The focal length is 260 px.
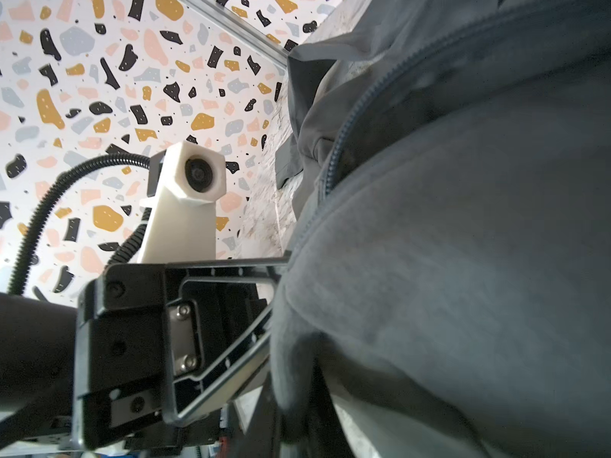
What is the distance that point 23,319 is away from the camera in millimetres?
136

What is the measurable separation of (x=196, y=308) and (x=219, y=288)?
1.4cm

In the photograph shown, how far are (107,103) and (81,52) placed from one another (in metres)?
0.10

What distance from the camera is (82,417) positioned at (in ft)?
0.31

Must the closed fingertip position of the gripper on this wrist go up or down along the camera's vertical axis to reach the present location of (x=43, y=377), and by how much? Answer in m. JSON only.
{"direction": "down", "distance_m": 0.026}

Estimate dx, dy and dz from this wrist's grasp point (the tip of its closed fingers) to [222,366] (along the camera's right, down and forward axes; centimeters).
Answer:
(-2.8, 0.2, 0.8)

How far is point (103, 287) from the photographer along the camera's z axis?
0.342 ft

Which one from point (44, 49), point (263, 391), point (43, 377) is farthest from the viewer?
point (44, 49)

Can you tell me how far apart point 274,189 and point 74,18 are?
1.812 ft

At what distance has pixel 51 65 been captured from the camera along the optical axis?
1.699ft

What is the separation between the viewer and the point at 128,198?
23.93 inches

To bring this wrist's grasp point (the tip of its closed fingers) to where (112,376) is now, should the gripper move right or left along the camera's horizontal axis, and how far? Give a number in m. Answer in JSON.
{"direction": "left", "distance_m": 0.073}

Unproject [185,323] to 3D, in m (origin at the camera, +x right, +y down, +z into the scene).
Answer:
(-0.056, 0.041, 0.117)

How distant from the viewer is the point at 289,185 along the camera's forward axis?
47.7 cm

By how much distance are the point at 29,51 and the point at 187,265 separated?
735mm

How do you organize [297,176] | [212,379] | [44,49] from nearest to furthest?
[212,379] < [297,176] < [44,49]

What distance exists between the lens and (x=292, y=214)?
17.12 inches

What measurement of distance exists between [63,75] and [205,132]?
0.30 metres

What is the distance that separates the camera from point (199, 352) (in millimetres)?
115

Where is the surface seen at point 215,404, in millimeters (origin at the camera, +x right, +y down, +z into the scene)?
(-39, 71, 109)

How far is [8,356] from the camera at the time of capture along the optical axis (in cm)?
12.5

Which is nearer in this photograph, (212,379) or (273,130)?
(212,379)

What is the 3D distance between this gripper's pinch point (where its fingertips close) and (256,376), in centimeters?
2.6

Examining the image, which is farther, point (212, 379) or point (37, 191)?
point (37, 191)

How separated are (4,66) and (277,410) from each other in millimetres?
811

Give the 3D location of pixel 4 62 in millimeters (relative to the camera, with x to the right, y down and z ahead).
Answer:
(-606, -314, 486)

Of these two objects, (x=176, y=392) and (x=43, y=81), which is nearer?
(x=176, y=392)
